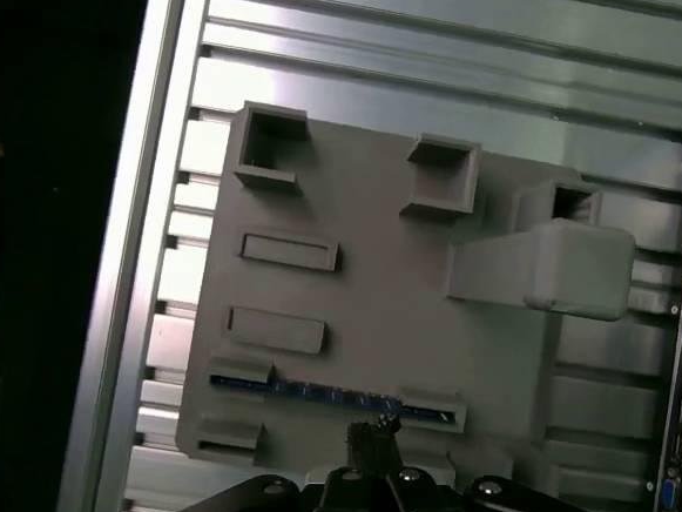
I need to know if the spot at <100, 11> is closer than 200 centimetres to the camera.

yes

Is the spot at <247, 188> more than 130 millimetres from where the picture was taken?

yes

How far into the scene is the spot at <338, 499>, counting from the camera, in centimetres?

It's about 9.7 centimetres away.

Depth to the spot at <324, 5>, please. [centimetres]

The depth is 28.8 centimetres.

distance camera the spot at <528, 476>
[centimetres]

About 25.3 centimetres from the camera.

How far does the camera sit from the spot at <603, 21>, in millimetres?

Depth: 296 millimetres.

